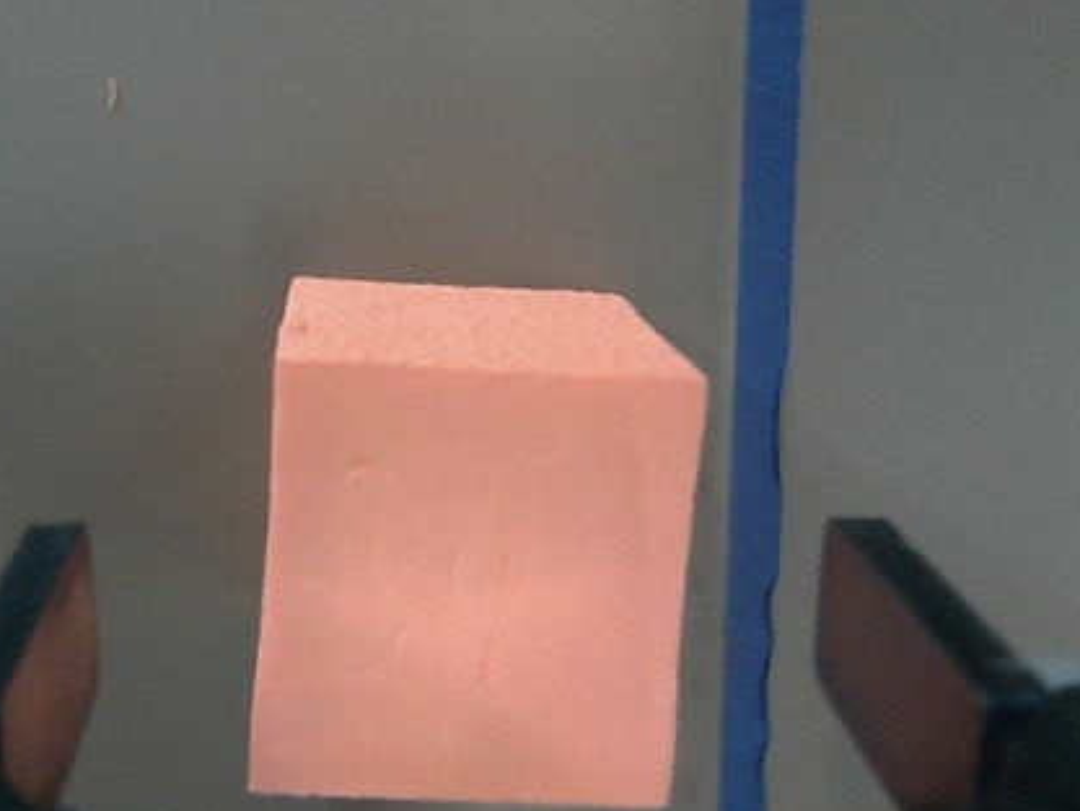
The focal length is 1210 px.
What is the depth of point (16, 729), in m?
0.114
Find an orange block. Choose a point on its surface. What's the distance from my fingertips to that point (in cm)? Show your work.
Where the fingertips would meet: at (452, 554), depth ≈ 15.9 cm
Orange block: at (485, 452), depth ≈ 16.2 cm
Forward = object depth - fingertip depth = 16.2 - 15.9 = 0.3 cm
Right of the fingertips ≈ 0.5 cm
Down from the fingertips ≈ -1.3 cm
Total distance = √(forward² + right² + down²) = √(0.3² + 0.5² + (-1.3)²) = 1.4 cm
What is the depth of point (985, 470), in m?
0.220
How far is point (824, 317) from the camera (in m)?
0.216
